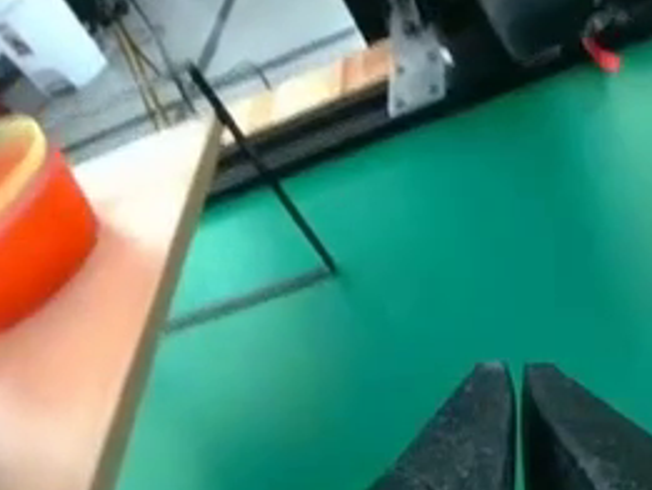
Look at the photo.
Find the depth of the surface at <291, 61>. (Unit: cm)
294.0
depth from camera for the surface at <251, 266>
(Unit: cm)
64.5
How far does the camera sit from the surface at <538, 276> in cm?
48.2
